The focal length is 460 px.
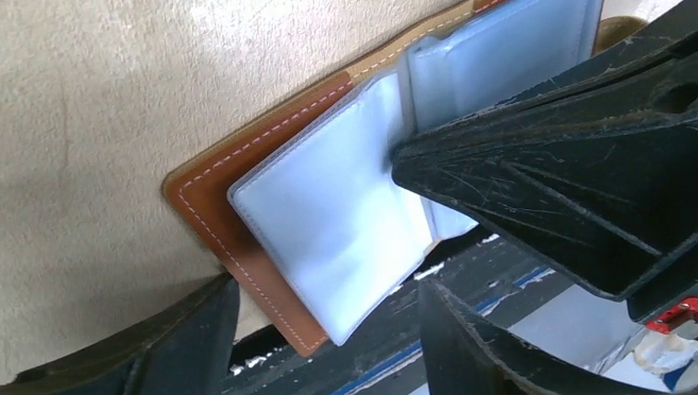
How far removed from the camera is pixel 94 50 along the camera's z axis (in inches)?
3.57

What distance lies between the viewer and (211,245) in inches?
5.19

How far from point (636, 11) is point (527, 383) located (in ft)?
0.646

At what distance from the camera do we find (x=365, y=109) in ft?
0.436

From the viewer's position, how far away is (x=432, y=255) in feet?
0.703

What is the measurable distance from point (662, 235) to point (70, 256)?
0.152 meters

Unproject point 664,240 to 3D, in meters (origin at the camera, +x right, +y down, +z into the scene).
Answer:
(0.083, 0.011, 0.119)

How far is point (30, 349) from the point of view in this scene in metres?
0.120

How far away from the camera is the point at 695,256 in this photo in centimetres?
11.3

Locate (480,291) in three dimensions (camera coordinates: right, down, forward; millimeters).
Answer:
(77, 55, 263)

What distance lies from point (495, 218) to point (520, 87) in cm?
5.0

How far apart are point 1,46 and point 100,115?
2.1 cm

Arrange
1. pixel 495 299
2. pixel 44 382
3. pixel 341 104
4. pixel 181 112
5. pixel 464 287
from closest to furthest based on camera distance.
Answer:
pixel 44 382 → pixel 181 112 → pixel 341 104 → pixel 464 287 → pixel 495 299

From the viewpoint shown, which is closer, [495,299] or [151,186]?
[151,186]

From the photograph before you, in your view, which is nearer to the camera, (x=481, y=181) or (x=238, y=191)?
(x=238, y=191)

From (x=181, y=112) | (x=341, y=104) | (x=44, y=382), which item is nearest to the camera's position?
(x=44, y=382)

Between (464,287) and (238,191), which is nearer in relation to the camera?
(238,191)

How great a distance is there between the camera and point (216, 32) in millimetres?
102

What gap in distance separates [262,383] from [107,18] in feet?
0.498

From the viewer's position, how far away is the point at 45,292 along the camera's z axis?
0.113 metres

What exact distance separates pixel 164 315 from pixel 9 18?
0.216 feet

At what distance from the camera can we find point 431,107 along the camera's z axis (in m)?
0.146

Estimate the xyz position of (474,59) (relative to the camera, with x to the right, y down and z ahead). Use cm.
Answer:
(3.9, -4.2, 14.1)
